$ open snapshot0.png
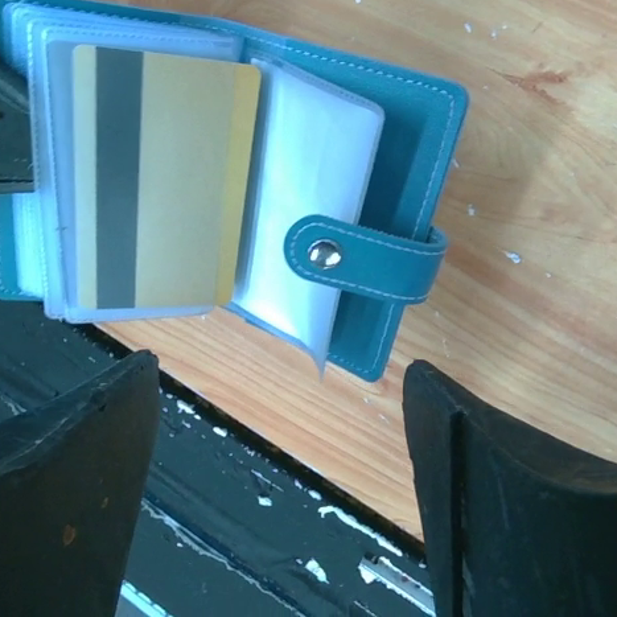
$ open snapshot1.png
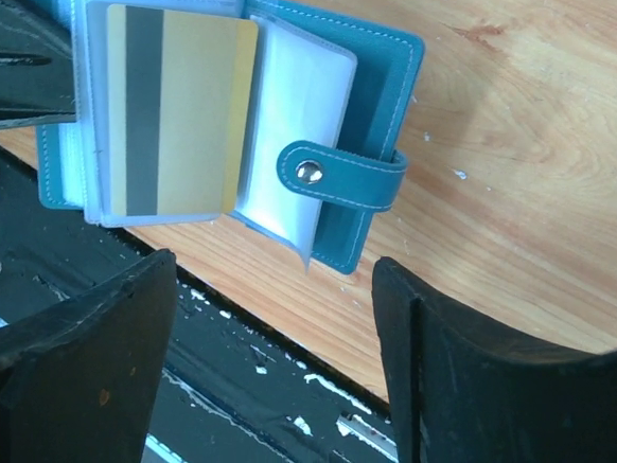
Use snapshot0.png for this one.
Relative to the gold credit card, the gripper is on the right.
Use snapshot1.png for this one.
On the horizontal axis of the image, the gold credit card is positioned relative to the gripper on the left.
